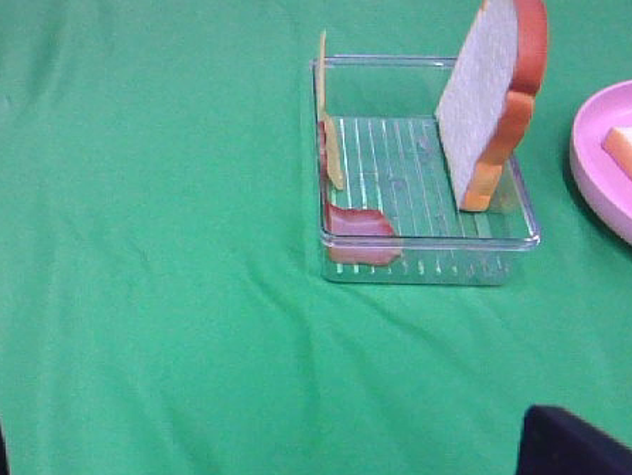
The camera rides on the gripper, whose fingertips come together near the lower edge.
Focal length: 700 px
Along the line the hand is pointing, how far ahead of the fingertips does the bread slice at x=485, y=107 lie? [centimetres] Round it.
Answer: 37 centimetres.
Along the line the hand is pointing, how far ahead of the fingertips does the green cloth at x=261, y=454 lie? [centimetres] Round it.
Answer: 22 centimetres.
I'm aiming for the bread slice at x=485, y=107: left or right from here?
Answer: Right.
